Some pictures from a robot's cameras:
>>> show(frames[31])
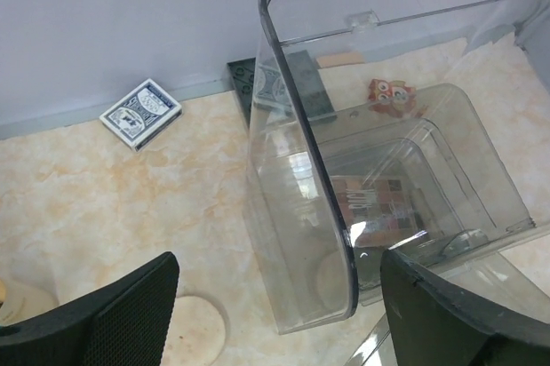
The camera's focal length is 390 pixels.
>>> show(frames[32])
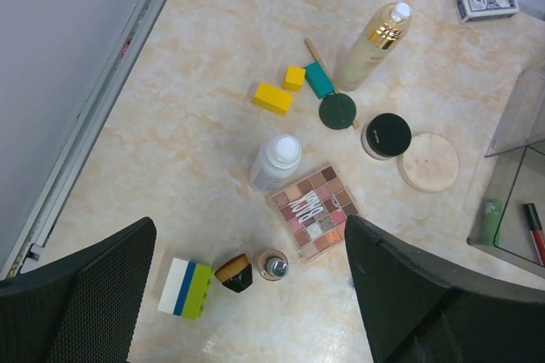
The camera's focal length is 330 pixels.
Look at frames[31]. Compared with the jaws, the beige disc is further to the left in the image.
